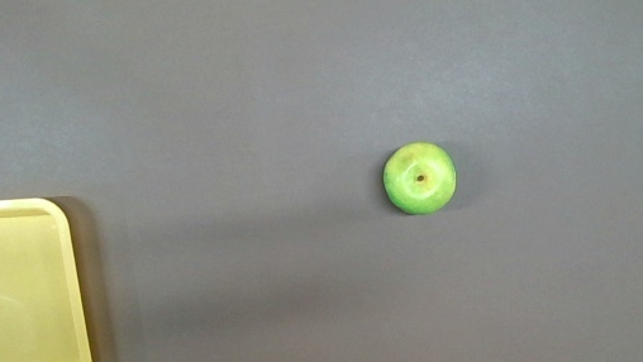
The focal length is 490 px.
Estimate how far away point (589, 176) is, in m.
0.587
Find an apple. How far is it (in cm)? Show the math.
Location: (418, 174)
Edge pixels: (419, 142), (419, 214)
Size in the image = 214 - 142 = 72 px
True size ≈ 7.9 cm
Distance = focal length · true size / size in the image = 490 · 7.9 / 72 = 53.8 cm
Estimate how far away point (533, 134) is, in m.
0.581
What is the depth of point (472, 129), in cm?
58.2
